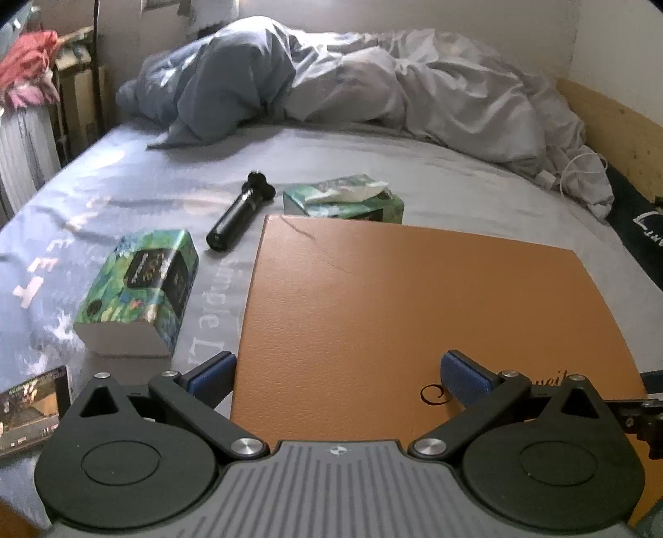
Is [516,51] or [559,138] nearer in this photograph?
[559,138]

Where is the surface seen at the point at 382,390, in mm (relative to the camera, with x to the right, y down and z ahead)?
(18, 47, 131)

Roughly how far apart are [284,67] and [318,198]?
20.70 inches

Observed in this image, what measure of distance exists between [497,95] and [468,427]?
0.980m

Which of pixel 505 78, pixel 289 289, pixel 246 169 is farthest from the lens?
pixel 505 78

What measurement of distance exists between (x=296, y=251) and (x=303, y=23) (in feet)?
4.040

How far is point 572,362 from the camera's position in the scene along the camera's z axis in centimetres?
15.2

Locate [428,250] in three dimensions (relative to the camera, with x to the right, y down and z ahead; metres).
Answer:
(0.056, -0.022, 0.196)

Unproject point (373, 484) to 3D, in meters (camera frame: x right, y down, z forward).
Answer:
(0.006, 0.038, 0.049)

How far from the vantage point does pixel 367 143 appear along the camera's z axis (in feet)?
2.240

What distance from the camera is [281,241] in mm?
186

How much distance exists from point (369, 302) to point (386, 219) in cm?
24.1

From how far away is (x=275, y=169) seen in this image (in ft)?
1.776

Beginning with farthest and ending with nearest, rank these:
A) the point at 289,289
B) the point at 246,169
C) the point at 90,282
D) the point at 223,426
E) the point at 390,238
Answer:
the point at 246,169, the point at 90,282, the point at 390,238, the point at 289,289, the point at 223,426

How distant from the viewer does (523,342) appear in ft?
0.518

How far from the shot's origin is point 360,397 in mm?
128

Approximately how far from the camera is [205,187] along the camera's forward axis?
1.537 ft

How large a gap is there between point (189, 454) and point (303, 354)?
0.087 metres

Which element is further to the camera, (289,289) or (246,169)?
(246,169)

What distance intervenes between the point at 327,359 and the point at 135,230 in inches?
15.20

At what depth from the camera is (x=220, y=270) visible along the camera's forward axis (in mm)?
328

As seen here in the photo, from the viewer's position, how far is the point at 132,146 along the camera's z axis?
0.617m

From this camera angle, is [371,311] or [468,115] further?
[468,115]
